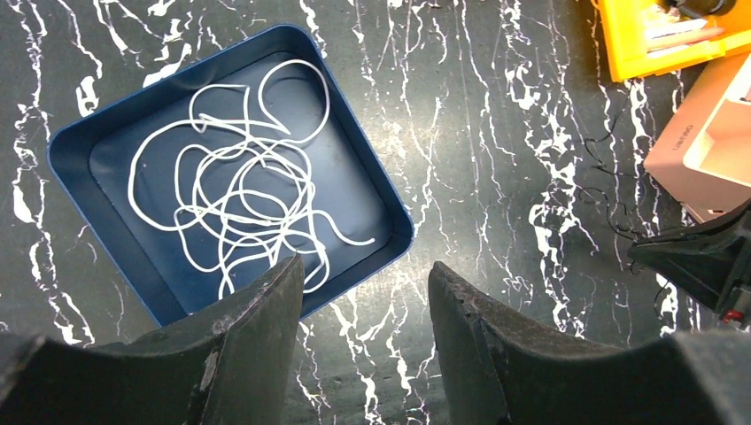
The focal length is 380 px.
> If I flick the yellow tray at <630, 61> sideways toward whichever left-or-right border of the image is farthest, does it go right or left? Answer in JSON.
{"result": "left"}
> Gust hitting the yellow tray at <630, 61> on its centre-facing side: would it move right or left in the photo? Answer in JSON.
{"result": "right"}
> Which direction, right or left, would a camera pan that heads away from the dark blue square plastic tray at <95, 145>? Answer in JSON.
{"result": "right"}
